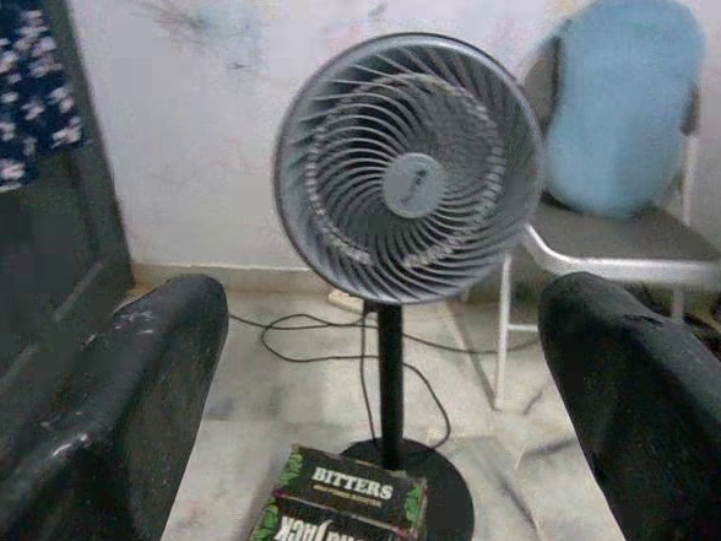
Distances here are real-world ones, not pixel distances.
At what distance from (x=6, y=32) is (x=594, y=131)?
105.4cm

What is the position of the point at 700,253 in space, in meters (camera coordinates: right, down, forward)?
(0.627, -0.032, 0.928)

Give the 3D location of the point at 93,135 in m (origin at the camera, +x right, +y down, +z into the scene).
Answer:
(-0.601, -0.304, 1.113)

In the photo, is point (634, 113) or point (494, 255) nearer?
point (494, 255)

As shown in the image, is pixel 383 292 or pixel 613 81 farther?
pixel 613 81

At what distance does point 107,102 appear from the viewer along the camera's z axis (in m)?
1.107

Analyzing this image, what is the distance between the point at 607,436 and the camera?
76mm

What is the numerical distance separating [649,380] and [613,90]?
1.104 meters

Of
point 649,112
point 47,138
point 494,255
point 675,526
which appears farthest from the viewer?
point 649,112

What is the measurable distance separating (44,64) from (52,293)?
0.432 metres

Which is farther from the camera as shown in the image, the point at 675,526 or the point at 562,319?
the point at 562,319

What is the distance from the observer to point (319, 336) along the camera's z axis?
48.40 inches

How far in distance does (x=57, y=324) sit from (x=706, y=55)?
4.847 feet

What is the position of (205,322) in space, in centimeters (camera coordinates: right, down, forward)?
(-2.7, 0.9, 8.5)

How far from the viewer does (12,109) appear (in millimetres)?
797

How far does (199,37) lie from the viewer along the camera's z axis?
1.049 metres

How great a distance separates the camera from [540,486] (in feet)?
3.036

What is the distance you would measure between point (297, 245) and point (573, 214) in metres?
0.762

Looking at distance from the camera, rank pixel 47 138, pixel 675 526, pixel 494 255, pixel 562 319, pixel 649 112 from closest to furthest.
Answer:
pixel 675 526, pixel 562 319, pixel 494 255, pixel 47 138, pixel 649 112

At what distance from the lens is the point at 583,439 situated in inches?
3.36

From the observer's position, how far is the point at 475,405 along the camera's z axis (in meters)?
1.072

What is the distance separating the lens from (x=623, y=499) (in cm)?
7.3

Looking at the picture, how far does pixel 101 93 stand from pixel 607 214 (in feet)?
3.687
